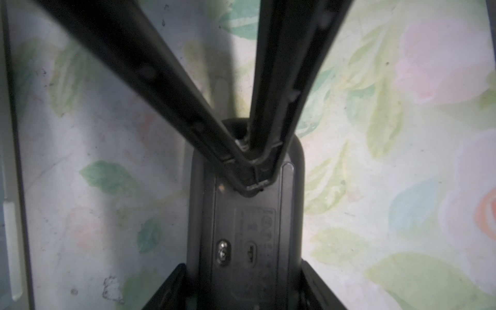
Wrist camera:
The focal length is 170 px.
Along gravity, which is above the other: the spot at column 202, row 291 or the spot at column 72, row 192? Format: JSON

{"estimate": "spot at column 202, row 291"}

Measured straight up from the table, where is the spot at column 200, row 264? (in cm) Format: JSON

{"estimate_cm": 2.5}

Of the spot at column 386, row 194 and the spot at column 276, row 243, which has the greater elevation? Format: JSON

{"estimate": "spot at column 276, row 243"}

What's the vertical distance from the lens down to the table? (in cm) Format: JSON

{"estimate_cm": 9.7}

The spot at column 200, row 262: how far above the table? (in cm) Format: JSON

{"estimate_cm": 2.5}

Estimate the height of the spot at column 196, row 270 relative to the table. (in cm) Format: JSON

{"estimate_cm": 2.5}

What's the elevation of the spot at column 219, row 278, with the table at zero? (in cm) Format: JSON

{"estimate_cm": 2.6}

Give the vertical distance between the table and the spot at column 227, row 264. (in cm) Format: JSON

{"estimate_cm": 2.5}

